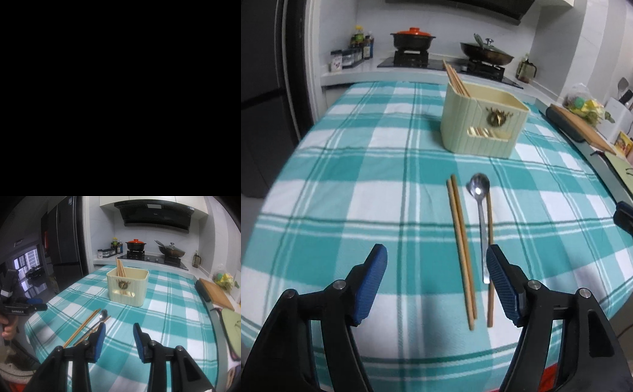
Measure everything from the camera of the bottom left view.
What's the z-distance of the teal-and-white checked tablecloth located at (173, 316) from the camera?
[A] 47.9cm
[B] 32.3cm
[B]

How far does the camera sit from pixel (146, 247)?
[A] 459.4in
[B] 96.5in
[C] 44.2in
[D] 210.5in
[C]

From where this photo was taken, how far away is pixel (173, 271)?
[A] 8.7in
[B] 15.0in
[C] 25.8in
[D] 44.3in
[C]

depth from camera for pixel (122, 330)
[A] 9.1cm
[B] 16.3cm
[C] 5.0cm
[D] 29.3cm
[D]

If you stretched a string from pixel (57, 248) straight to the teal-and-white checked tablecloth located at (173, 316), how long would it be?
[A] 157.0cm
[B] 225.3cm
[A]

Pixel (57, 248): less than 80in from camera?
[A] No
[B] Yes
[B]

